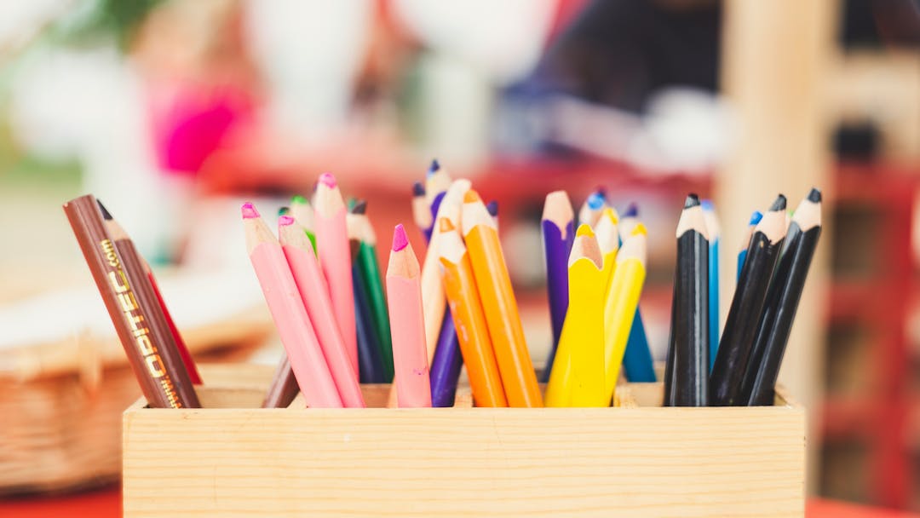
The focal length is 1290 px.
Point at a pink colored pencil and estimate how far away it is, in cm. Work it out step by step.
Pixel: (288, 312)
Opposite edges: (244, 204), (326, 405)
Span in the image = sqrt((326 - 244)^2 + (405 - 204)^2) = 217 px
Actual span ≈ 6.6 cm
Distance from the camera = focal length * actual span / span in the image = 1290 * 6.6 / 217 = 39.2 cm
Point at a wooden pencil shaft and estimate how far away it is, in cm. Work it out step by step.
Pixel: (123, 302)
Opposite edges: (77, 198), (169, 405)
Span in the image = sqrt((169 - 77)^2 + (405 - 198)^2) = 227 px
Actual span ≈ 7.1 cm
Distance from the camera = focal length * actual span / span in the image = 1290 * 7.1 / 227 = 40.3 cm
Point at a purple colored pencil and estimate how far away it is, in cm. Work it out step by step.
Pixel: (556, 264)
Opposite edges: (548, 380), (560, 191)
Span in the image = sqrt((560 - 548)^2 + (380 - 191)^2) = 189 px
Actual span ≈ 6.3 cm
Distance from the camera = focal length * actual span / span in the image = 1290 * 6.3 / 189 = 43.0 cm
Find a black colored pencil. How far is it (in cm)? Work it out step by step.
Pixel: (782, 302)
Opposite edges: (752, 404), (815, 188)
Span in the image = sqrt((815 - 752)^2 + (404 - 188)^2) = 225 px
Actual span ≈ 6.9 cm
Distance from the camera = focal length * actual span / span in the image = 1290 * 6.9 / 225 = 39.6 cm
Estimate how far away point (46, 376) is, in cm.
46.8
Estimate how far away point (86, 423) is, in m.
0.48
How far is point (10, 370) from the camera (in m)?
0.47
